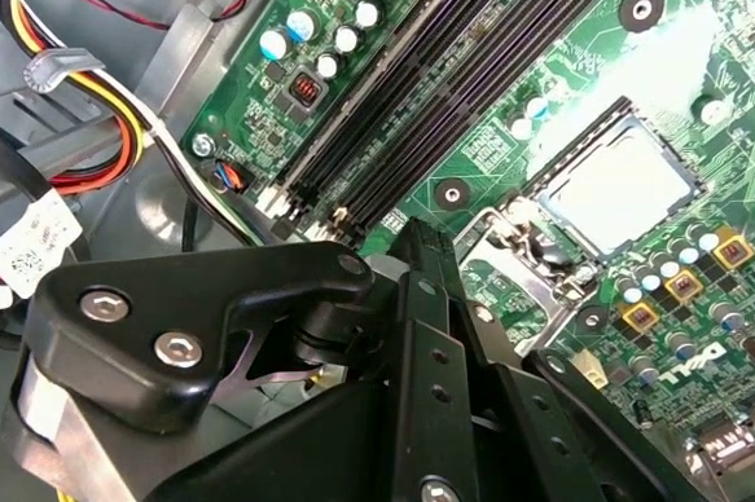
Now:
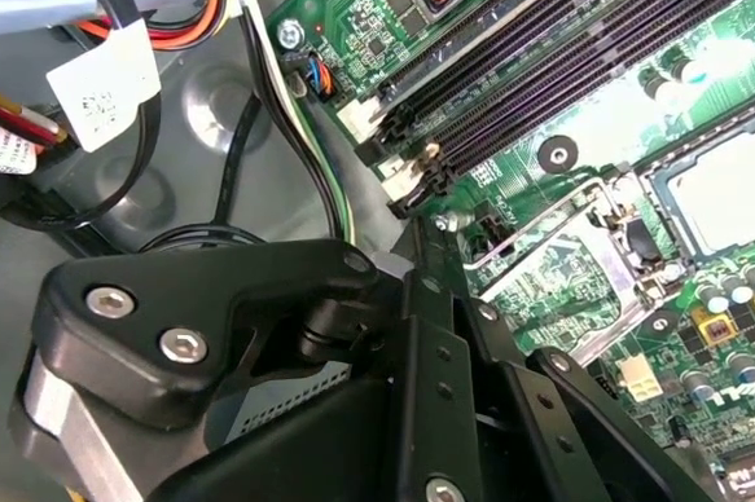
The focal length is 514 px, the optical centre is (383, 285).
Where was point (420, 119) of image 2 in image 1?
[324, 190]
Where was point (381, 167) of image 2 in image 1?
[306, 233]
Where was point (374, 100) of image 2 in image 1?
[276, 183]
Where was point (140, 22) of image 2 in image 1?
[51, 191]
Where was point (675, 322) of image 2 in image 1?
[605, 316]
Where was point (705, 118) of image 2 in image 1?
[566, 140]
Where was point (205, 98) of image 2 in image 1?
[155, 203]
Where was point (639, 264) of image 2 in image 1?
[549, 273]
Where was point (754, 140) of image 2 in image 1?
[612, 150]
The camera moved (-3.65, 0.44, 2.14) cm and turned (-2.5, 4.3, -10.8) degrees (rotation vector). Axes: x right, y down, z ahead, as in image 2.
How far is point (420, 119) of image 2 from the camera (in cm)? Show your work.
Same point in image 1: (324, 190)
Lens distortion: small
Corrected for the turn = (324, 190) rotated by (2.5, -4.3, 10.8) degrees = (305, 152)
Disparity in x = 305 - 420 = -115 px
Pixels from centre = 305 - 383 = -78 px
Depth = (focal length · move right - pixels from centre · move ahead) / disparity = (514 · (-3.65) - (-78) · 2.14) / (-115) = (-1876.1 - (-166.92)) / (-115) = -1709.18 / (-115) = 14.9 cm
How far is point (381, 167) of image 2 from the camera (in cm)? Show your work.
Same point in image 1: (306, 233)
Lens distortion: small
Corrected for the turn = (306, 233) rotated by (2.5, -4.3, 10.8) degrees = (279, 192)
Disparity in x = 279 - 381 = -102 px
Pixels from centre = 279 - 383 = -104 px
Depth = (focal length · move right - pixels from centre · move ahead) / disparity = (514 · (-3.65) - (-104) · 2.14) / (-102) = (-1876.1 - (-222.56)) / (-102) = -1653.54 / (-102) = 16.2 cm
